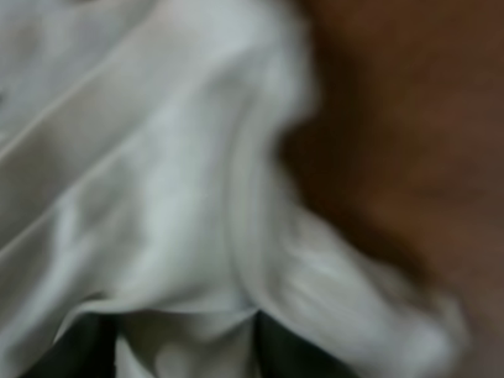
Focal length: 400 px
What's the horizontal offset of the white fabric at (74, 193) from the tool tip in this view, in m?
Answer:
Left: 0.031 metres.
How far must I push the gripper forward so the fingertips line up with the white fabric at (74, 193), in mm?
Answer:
20 millimetres.
